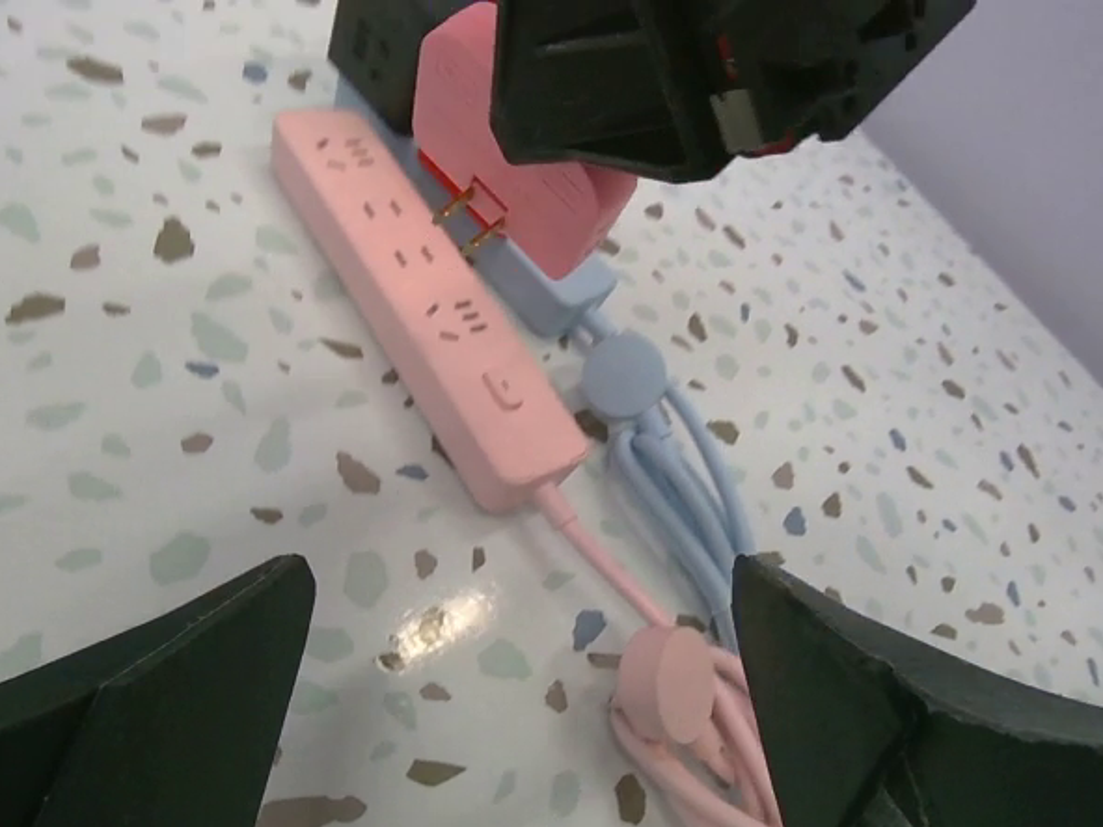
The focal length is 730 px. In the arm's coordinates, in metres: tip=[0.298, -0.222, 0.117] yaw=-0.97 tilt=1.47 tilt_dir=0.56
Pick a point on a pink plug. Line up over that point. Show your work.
Pink plug: pixel (554, 209)
Where the gripper would land: (398, 714)
Error right in the picture ≈ 0.001 m
Error up in the picture ≈ 0.097 m
Picture right, in the arm's axes = (cos(yaw), sin(yaw)) = (cos(-0.97), sin(-0.97)) = (0.565, -0.825)
Picture up, in the arm's axes = (-sin(yaw), cos(yaw)) = (0.825, 0.565)
Move = error right · picture right + error up · picture up = 0.001 · (0.565, -0.825) + 0.097 · (0.825, 0.565) = (0.081, 0.054) m
Target = tip + move = (0.298, -0.222) + (0.081, 0.054) = (0.379, -0.168) m
Length of the move = √(0.081² + 0.054²) = 0.097 m
Already lined up (within 0.02 m)? 0.097 ≥ 0.02, so no
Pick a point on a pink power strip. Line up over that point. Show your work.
Pink power strip: pixel (500, 420)
Where the gripper would land: (398, 714)
Error right in the picture ≈ 0.018 m
Error up in the picture ≈ 0.101 m
Picture right, in the arm's axes = (cos(yaw), sin(yaw)) = (cos(-0.97), sin(-0.97)) = (0.565, -0.825)
Picture up, in the arm's axes = (-sin(yaw), cos(yaw)) = (0.825, 0.565)
Move = error right · picture right + error up · picture up = 0.018 · (0.565, -0.825) + 0.101 · (0.825, 0.565) = (0.093, 0.042) m
Target = tip + move = (0.298, -0.222) + (0.093, 0.042) = (0.391, -0.180) m
Length of the move = √(0.093² + 0.042²) = 0.102 m
Already lined up (within 0.02 m)? 0.102 ≥ 0.02, so no
